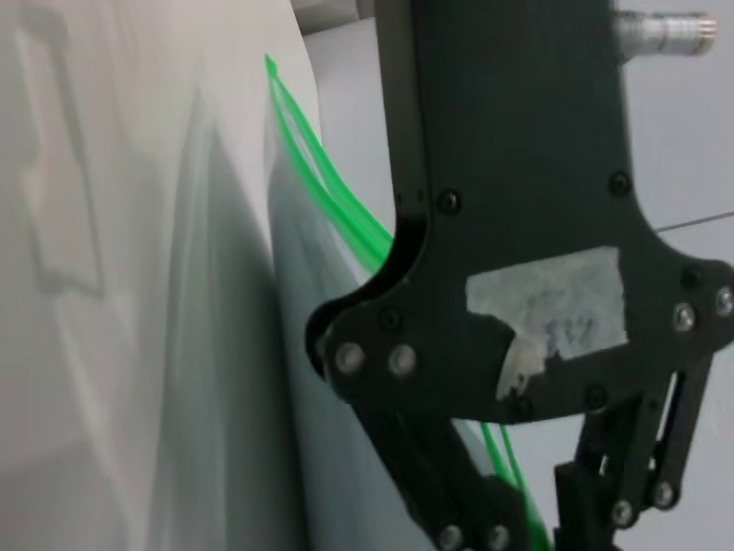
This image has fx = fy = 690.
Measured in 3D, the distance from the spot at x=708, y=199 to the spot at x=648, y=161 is 5 cm.
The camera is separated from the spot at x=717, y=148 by 55 cm.
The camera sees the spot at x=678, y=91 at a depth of 58 cm.
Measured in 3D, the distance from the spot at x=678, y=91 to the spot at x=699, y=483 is 31 cm.
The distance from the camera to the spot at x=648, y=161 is 56 cm.
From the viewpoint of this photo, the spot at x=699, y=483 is 46 cm away.
